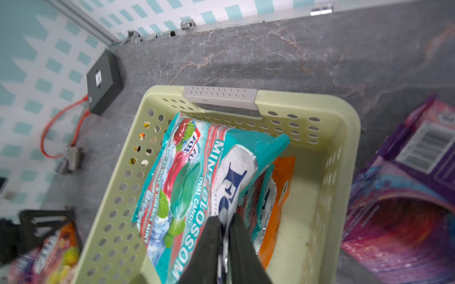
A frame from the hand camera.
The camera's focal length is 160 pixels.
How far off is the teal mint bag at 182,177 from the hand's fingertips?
Roughly 2.5 inches
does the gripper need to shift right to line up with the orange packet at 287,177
Yes
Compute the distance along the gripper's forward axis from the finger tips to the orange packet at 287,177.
Roughly 2.8 inches
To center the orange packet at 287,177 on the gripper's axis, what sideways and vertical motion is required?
Right: 2.6 inches, down: 0.9 inches
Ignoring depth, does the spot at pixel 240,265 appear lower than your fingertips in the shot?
Yes
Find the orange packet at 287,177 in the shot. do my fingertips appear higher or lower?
Lower
